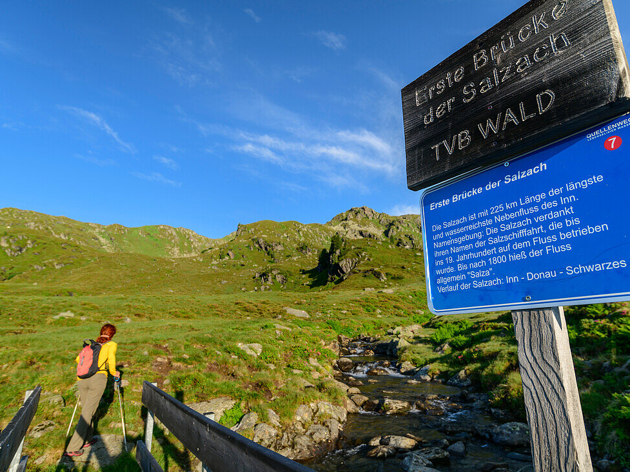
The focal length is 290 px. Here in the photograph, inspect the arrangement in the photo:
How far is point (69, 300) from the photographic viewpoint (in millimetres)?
33116

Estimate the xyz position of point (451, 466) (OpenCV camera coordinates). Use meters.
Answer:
(4.36, 7.33, 9.06)

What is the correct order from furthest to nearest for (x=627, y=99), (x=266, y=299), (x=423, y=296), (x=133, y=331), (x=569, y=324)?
(x=423, y=296)
(x=266, y=299)
(x=133, y=331)
(x=569, y=324)
(x=627, y=99)

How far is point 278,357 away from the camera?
1705cm

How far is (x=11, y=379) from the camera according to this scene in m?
10.7

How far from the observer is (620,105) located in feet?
6.73

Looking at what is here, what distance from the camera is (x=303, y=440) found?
10.7 meters

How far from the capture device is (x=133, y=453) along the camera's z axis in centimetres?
825

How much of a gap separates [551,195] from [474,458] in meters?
10.9

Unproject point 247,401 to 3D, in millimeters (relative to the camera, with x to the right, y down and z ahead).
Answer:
(-2727, 6769, 12087)

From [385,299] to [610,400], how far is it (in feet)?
177

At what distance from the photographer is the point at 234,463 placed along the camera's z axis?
2.70m

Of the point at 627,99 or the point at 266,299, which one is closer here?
the point at 627,99

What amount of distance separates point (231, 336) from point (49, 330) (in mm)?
13135

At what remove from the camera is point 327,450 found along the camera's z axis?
1050cm

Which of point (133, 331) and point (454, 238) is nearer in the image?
point (454, 238)

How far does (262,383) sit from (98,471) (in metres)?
6.87

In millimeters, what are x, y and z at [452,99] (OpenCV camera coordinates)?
(1606, -1583, 3306)

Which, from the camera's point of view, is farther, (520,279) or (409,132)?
(409,132)

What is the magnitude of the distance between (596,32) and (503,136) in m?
0.95

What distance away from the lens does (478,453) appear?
31.7 feet

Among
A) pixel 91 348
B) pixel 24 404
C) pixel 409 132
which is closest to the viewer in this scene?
pixel 409 132

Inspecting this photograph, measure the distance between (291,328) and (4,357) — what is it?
1667 cm
